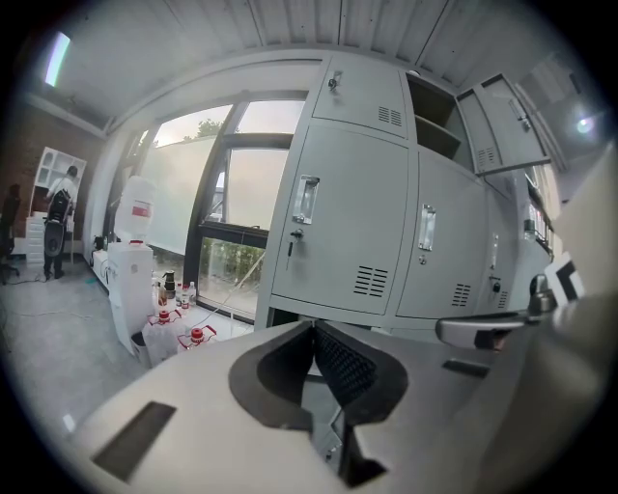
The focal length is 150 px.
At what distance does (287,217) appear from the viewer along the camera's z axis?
0.300 metres

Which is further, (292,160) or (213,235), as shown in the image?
(213,235)

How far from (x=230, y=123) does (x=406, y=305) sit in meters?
1.783

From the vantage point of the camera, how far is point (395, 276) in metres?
0.290

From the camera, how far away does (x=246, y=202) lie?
1.098m

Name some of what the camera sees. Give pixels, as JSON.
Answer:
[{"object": "person", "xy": [59, 217]}]

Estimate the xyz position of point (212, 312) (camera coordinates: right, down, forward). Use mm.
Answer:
(-777, 497, 999)

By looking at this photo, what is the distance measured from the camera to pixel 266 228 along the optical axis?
1.083 metres

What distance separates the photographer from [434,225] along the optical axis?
0.282m

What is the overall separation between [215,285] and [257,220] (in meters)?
0.660

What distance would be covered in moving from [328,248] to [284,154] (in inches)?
43.44

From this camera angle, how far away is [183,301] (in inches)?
34.23

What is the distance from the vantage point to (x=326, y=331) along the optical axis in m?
0.089

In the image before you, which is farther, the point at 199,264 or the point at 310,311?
the point at 199,264

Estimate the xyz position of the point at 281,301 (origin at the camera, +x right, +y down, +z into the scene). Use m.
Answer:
(-0.060, 0.110, 0.302)

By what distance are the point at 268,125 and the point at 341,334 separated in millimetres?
1538

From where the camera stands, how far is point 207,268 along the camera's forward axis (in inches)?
43.40

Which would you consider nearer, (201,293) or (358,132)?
(358,132)
